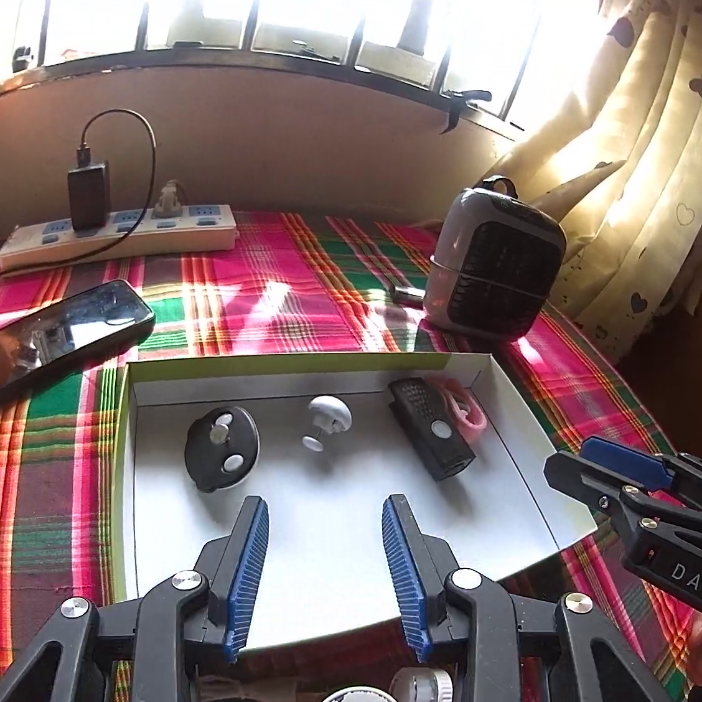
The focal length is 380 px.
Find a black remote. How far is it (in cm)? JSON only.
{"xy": [418, 405], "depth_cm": 22.5}
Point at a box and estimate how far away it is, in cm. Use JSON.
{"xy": [325, 579], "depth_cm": 16.7}
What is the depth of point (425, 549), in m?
0.090
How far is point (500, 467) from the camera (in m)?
0.236
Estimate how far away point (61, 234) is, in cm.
29.2
